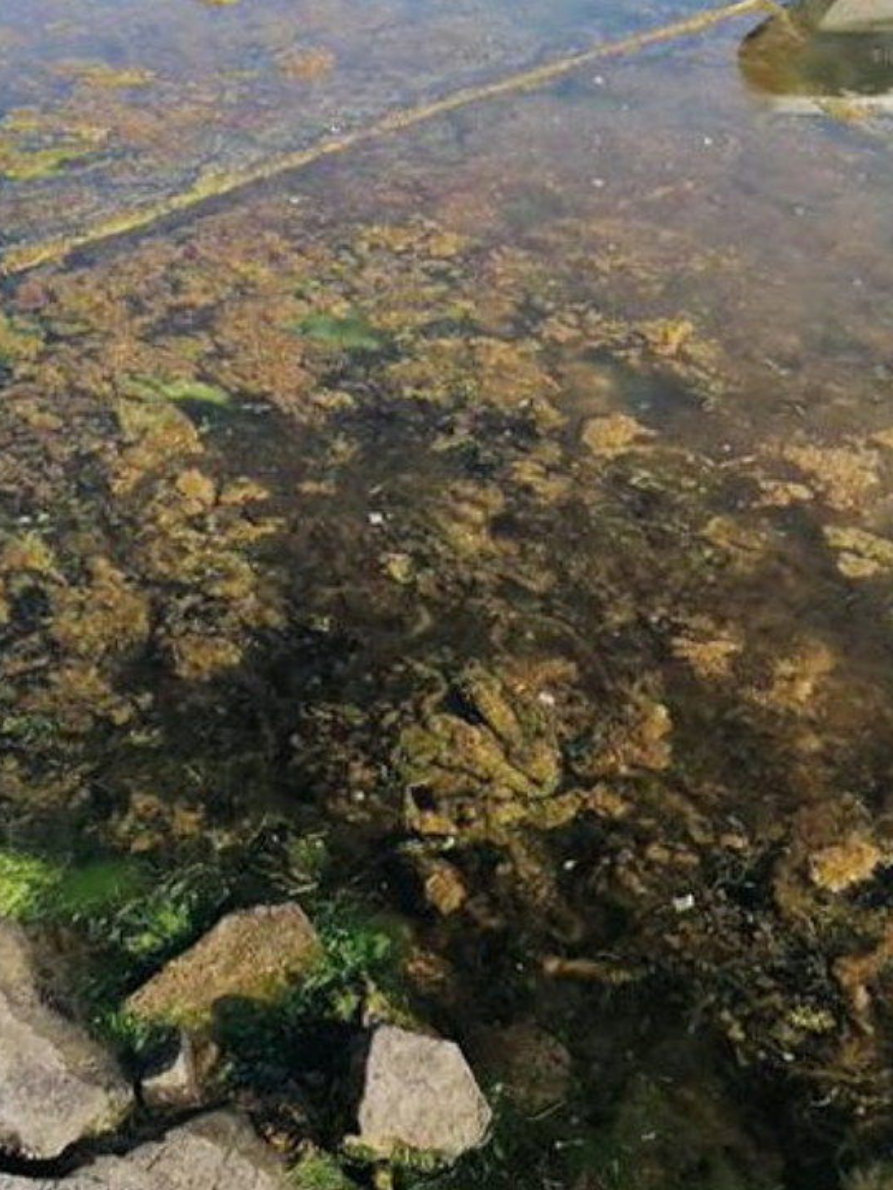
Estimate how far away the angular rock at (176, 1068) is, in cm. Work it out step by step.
Opposite edges: (206, 1033), (149, 1108)
Actual span ≈ 25.5 cm
Span in the image = √((206 − 149)² + (1108 − 1033)²) = 94 px
Focal length ≈ 1400 px
Depth = focal length × actual span / span in the image = 1400 × 25.5 / 94 = 379.8 cm
